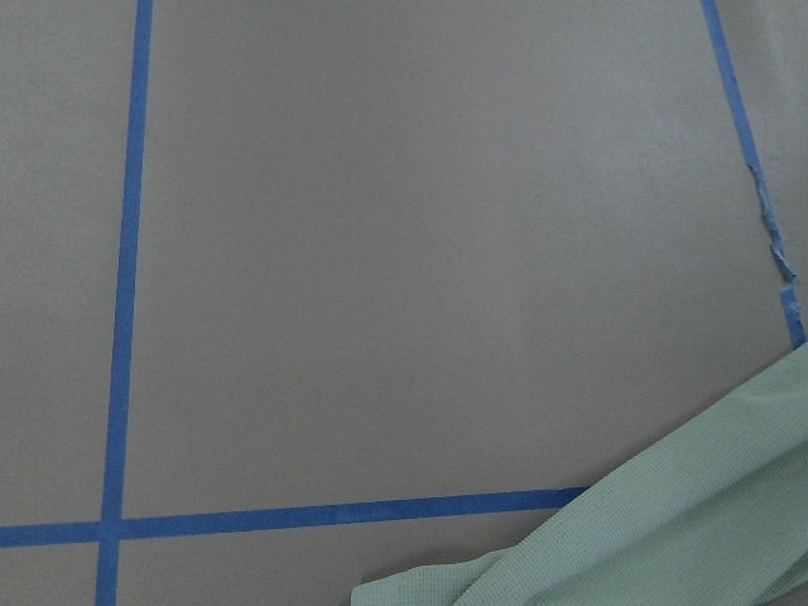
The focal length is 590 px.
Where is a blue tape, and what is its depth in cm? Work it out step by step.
Location: (532, 499)
Edge pixels: (121, 530), (574, 497)
Size in pixels = √((574 − 121)² + (530 − 497)²) = 454 px
Actual size ≈ 23.7 cm
Distance = focal length × actual size ÷ size in pixels = 590 × 23.7 ÷ 454 = 30.8 cm
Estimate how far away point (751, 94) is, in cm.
40.8
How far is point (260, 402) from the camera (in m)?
0.32
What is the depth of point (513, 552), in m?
0.29
